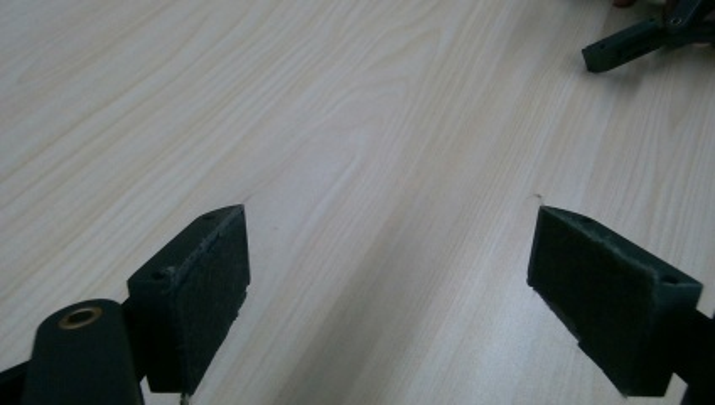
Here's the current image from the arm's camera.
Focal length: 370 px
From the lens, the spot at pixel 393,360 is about 163 millimeters away.
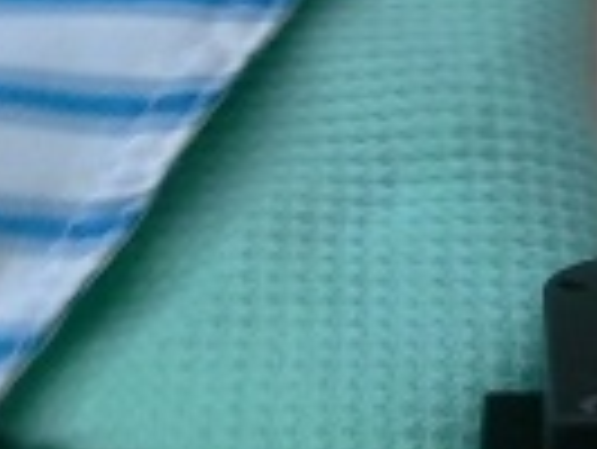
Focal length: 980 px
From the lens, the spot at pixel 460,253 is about 93 millimeters away.
